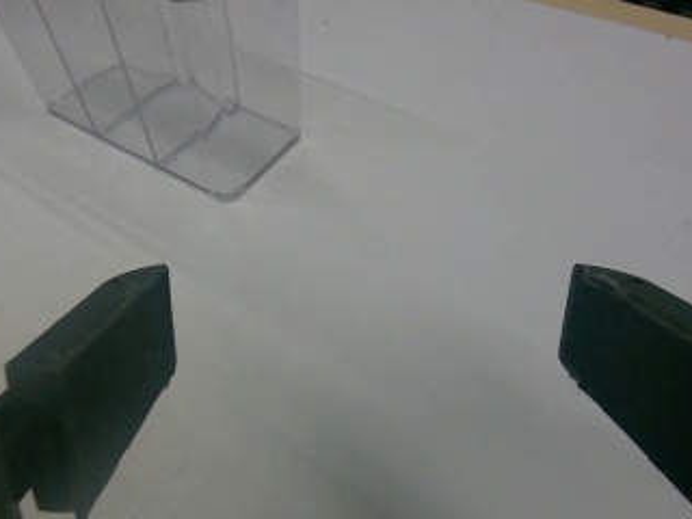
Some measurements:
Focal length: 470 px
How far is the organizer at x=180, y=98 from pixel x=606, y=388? Estimated: 0.163 m.
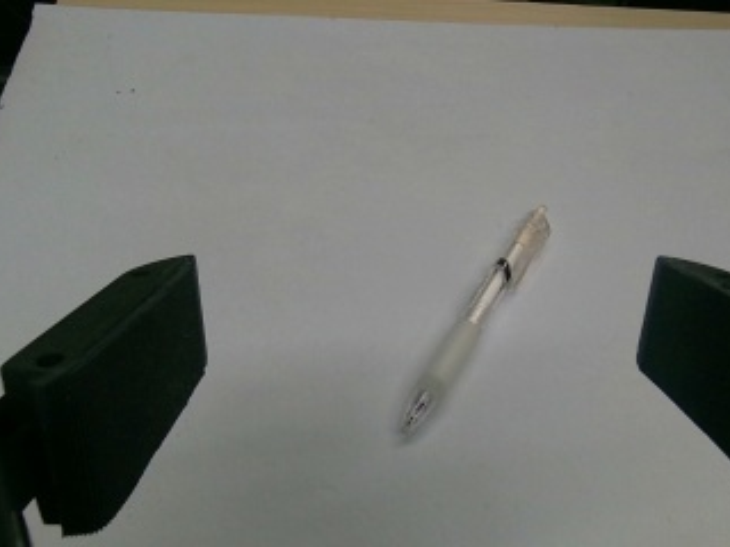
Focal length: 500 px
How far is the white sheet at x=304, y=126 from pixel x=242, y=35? Estimated: 0.110 m.
